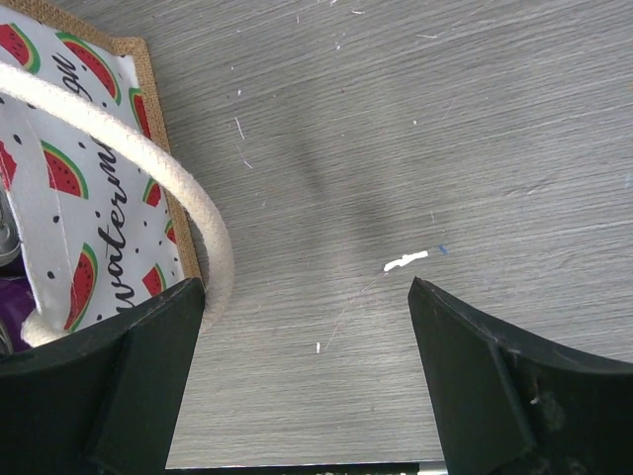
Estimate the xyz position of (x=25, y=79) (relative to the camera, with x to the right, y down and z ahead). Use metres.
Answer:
(-0.096, -0.054, 0.129)

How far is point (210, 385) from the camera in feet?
1.04

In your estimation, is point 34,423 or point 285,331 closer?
point 34,423

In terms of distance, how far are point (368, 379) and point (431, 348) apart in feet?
0.57

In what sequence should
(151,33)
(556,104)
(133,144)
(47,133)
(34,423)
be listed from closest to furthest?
1. (34,423)
2. (133,144)
3. (47,133)
4. (556,104)
5. (151,33)

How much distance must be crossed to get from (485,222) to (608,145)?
0.08 meters

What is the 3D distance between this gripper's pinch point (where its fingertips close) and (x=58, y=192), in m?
0.13

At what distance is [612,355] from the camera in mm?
245

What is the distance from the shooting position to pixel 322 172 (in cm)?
27.0

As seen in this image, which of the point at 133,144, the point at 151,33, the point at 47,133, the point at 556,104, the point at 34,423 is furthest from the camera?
the point at 151,33

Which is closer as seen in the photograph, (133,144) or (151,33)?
(133,144)

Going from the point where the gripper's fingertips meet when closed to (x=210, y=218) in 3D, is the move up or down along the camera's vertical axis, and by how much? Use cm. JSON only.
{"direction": "up", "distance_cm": 2.6}

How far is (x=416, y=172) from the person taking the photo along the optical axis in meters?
0.26

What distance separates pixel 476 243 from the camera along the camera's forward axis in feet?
0.83

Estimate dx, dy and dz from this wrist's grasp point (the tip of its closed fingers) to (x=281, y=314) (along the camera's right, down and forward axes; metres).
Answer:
(-0.020, 0.036, 0.143)

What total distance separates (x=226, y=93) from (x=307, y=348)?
0.641ft

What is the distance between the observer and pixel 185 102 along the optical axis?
285mm

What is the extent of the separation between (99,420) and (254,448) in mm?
271

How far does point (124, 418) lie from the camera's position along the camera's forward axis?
0.09 m

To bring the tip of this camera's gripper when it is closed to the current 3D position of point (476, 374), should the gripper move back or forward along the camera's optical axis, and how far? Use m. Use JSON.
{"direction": "back", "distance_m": 0.058}

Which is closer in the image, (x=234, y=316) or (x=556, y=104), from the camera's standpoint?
(x=556, y=104)

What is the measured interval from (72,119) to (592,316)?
0.30m

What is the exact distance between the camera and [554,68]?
0.23 meters

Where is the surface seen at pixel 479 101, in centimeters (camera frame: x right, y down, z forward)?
(10.5, -8.8, 24.1)

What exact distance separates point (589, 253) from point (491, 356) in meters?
0.21

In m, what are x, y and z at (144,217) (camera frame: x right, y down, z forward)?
(-0.106, -0.016, 0.248)

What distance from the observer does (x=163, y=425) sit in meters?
0.11
